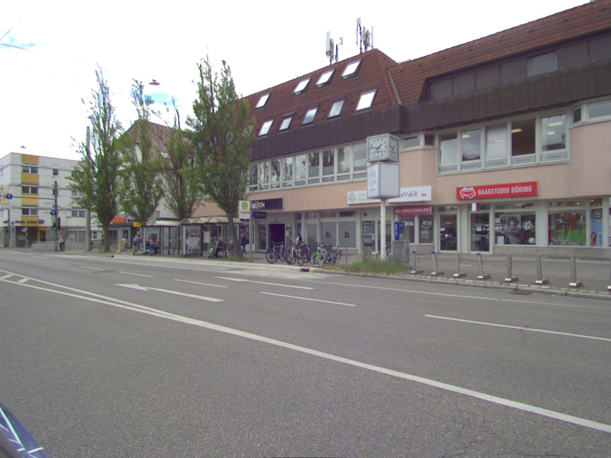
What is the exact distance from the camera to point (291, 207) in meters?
27.1

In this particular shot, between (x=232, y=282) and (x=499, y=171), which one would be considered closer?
(x=232, y=282)

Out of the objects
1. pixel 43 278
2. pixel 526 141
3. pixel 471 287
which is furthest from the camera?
pixel 526 141

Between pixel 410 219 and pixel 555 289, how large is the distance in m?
12.7

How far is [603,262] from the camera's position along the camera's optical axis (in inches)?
583

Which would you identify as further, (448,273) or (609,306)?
(448,273)

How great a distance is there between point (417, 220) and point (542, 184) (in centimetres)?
642

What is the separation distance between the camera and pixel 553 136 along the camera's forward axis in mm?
18131

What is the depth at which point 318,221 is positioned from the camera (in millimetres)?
26769

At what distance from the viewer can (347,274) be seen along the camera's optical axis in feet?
49.7

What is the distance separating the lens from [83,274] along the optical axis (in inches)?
587

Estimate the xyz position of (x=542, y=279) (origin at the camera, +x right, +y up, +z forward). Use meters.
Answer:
(7.04, -1.47, 11.31)

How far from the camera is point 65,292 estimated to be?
9753 millimetres

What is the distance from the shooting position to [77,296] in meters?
9.10

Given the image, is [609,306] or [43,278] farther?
[43,278]

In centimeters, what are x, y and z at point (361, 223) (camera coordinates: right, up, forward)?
(362, 33, 2452)

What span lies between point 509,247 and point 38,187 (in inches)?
2814

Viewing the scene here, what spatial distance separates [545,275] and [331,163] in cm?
1898

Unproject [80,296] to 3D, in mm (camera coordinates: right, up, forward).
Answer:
(-5383, -1569, 9148)

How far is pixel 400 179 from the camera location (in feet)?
50.0

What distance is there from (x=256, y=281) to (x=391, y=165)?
7.04 m

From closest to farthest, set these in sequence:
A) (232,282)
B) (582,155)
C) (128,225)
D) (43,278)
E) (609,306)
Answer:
(609,306) → (232,282) → (43,278) → (582,155) → (128,225)

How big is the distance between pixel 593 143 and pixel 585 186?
1753mm
